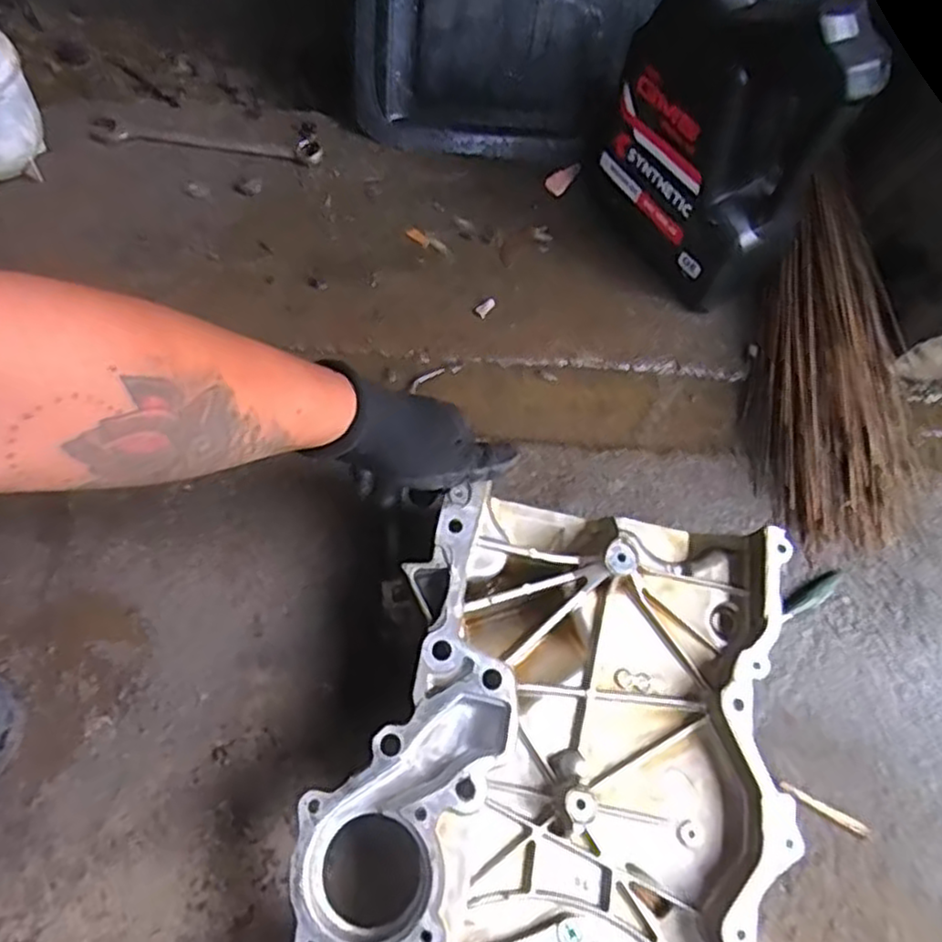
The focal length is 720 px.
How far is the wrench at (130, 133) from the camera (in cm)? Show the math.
Opposite edges: (91, 123), (323, 149)
Actual size across the line of sight ≈ 26.1 cm
Apparent size = sqrt((323 - 91)^2 + (149 - 123)^2) = 233 px
Depth = focal length * actual size / apparent size = 720 * 26.1 / 233 = 80.7 cm
